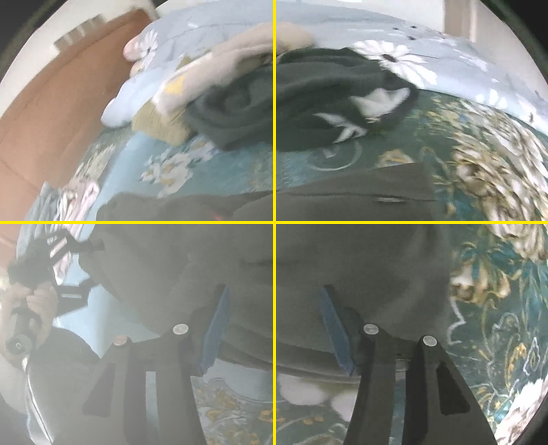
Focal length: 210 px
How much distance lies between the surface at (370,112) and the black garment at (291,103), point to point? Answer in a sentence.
That's roughly 11.1cm.
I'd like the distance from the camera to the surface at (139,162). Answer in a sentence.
I'd say 41.9cm.
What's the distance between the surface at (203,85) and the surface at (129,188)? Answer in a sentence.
I get 29.3cm.
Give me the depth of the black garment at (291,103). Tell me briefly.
Depth: 23.6cm.
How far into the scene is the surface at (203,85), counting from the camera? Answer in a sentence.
The camera is 23.1cm from the surface at (203,85).
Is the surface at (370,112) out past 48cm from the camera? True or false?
false
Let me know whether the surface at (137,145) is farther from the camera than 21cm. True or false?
true
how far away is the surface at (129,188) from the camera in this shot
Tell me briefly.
About 38.6cm from the camera.
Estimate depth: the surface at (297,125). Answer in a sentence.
The depth is 25.5cm.
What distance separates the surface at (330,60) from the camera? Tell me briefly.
Depth: 24.7cm.
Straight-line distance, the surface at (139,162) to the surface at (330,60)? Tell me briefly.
Approximately 46.9cm.
